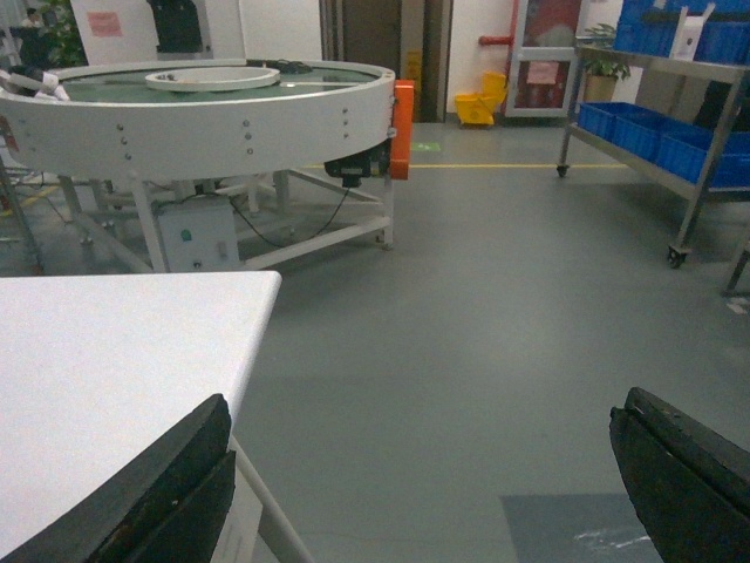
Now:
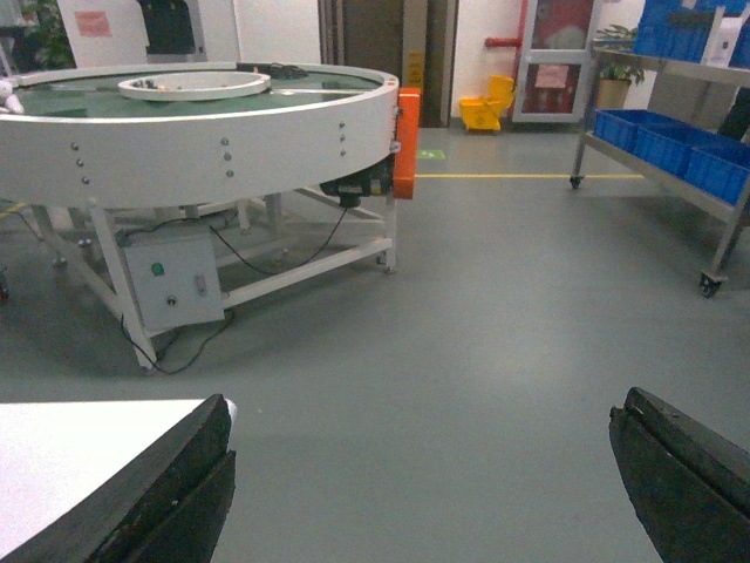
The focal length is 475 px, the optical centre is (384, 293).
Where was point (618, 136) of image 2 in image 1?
[598, 126]
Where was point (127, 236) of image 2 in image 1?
[159, 207]
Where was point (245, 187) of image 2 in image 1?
[263, 162]
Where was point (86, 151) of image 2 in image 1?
[129, 131]
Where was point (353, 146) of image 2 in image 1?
[355, 129]
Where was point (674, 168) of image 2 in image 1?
[646, 153]
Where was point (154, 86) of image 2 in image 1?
[175, 79]
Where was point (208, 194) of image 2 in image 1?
[231, 168]
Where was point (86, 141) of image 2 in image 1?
[129, 122]
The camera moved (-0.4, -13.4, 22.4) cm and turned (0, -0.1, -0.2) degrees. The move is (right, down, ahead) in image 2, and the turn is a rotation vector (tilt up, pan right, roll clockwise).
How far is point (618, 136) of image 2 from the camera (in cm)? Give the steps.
In image 1: (598, 126)
Lens distortion: small
Without the rotation = (598, 126) rotated by (0, 0.1, 0.2) degrees = (600, 127)
Shift in x = 600 - 618 = -18 px
Pixels from centre = 600 - 384 = 216 px
Depth = (focal length * move right - pixels from centre * move ahead) / shift = (475 * (-0.4) - 216 * 22.4) / (-18) = (-190 - 4838.4) / (-18) = -5028.4 / (-18) = 279.4 cm
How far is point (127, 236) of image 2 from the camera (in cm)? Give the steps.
In image 1: (159, 207)
Lens distortion: small
Without the rotation = (159, 207) rotated by (0, 0.1, 0.2) degrees = (160, 206)
Shift in x = 160 - 127 = 33 px
Pixels from centre = 160 - 384 = -224 px
Depth = (focal length * move right - pixels from centre * move ahead) / shift = (475 * (-0.4) - (-224) * 22.4) / 33 = (-190 - (-5017.6)) / 33 = 4827.6 / 33 = 146.3 cm
